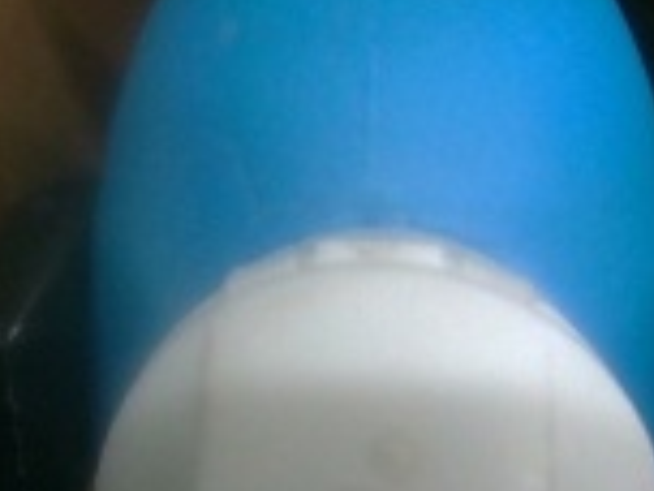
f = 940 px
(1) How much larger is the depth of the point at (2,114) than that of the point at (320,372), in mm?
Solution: My estimate is 32 millimetres.
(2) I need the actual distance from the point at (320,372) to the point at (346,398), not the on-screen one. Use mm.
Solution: My estimate is 2 millimetres.
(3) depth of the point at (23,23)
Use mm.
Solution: The point at (23,23) sits about 115 millimetres away.
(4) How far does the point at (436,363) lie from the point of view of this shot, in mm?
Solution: 60 millimetres from the camera.
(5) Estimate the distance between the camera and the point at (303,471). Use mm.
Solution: It's 59 millimetres away.
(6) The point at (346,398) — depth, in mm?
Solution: Around 59 millimetres.
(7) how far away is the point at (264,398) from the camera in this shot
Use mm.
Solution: The depth is 60 millimetres.
